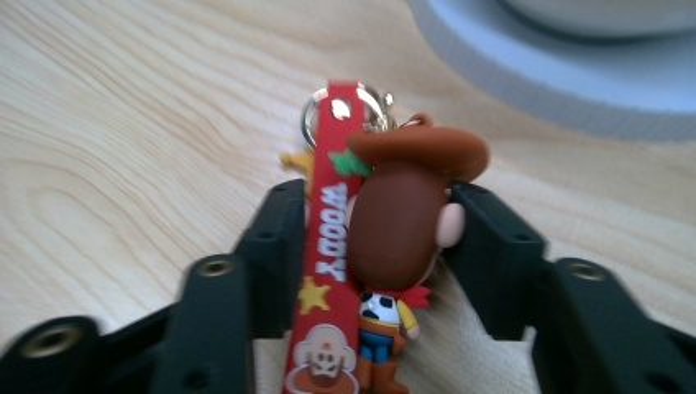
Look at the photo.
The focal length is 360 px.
Q1. Is the gap between the camera and the Woody keychain at (386, 247) smaller than 30 mm?
A1. Nope.

Q2. Estimate the camera's range to the surface at (370, 378).
A2. 78 mm.

Q3. distance from the surface at (370, 378) to the surface at (163, 166)?
A3. 103 mm.

Q4. Depth to the surface at (429, 363), please.
A4. 97 mm.

Q5. Is the surface at (141, 352) nearer to the camera than the surface at (614, 125), or the other way round?
A5. The surface at (141, 352).

Q6. Please tell me the depth of the surface at (563, 115) as seen from the camera.
A6. 131 mm.

